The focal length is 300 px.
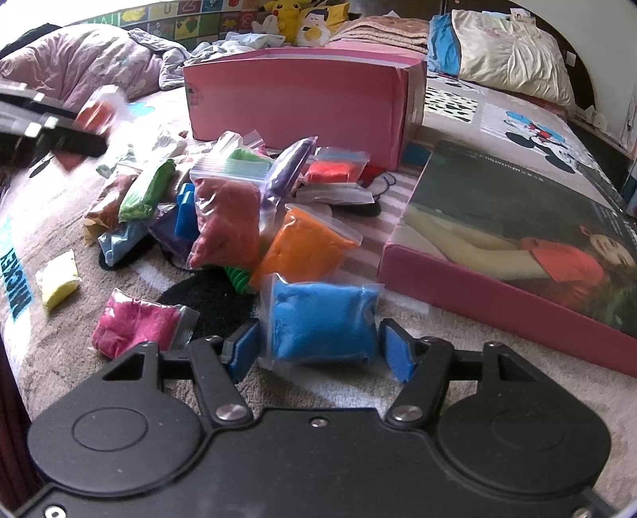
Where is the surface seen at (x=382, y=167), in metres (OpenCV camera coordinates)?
(0.063, -0.090, 0.285)

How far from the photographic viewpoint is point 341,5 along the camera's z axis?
4.280ft

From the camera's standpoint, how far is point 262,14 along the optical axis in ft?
4.806

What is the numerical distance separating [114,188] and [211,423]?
227 mm

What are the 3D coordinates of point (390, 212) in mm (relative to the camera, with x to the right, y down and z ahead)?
(57, -36, 233)

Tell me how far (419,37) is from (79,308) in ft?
5.005

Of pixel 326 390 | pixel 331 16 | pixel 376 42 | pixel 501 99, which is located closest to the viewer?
pixel 326 390

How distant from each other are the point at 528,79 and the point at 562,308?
122.1 cm

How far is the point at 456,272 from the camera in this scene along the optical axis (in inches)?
5.72

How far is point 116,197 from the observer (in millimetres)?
195

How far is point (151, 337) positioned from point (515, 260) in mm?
215

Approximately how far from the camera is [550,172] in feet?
1.089

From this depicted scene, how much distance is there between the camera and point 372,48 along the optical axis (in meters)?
1.134

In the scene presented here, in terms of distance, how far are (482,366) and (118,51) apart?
3.583 feet

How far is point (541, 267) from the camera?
144 mm

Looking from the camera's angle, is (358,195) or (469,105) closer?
(358,195)

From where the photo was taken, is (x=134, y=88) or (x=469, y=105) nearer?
(x=469, y=105)

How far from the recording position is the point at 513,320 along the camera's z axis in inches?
5.57

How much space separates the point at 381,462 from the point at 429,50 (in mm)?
1389

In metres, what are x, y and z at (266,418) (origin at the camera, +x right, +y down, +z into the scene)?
(-0.011, 0.034, 0.055)

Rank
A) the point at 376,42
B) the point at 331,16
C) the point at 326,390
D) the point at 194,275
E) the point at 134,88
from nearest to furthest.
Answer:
the point at 326,390
the point at 194,275
the point at 134,88
the point at 376,42
the point at 331,16

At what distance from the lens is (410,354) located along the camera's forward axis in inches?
3.64

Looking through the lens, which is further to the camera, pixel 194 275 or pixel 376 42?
pixel 376 42
